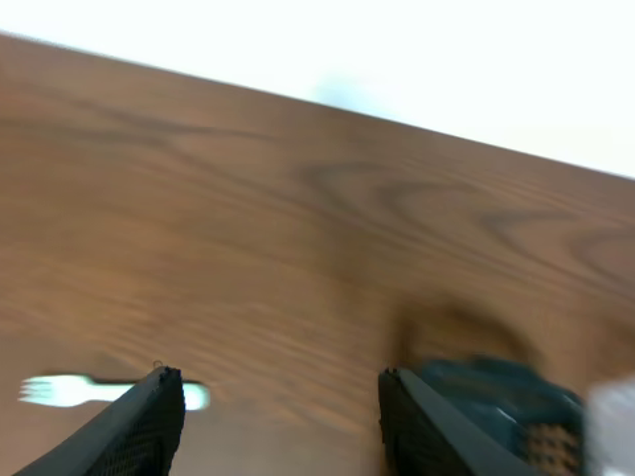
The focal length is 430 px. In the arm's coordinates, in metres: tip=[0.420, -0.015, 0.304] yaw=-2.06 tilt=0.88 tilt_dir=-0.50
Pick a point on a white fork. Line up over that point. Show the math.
White fork: at (54, 390)
Where the gripper would land: (269, 422)
Error right in the image ≈ -0.197 m
Error up in the image ≈ 0.025 m
Image right, in the arm's axes = (cos(yaw), sin(yaw)) = (cos(-2.06), sin(-2.06)) = (-0.470, -0.883)
Image up, in the arm's axes = (-sin(yaw), cos(yaw)) = (0.883, -0.470)
Move = error right × image right + error up × image up = -0.197 × (-0.470, -0.883) + 0.025 × (0.883, -0.470) = (0.115, 0.162) m
New position = tip + move = (0.420, -0.015) + (0.115, 0.162) = (0.535, 0.147) m
Distance to move = √(0.115² + 0.162²) = 0.199 m
Lined up before moving (within 0.02 m)? 0.199 ≥ 0.02, so no
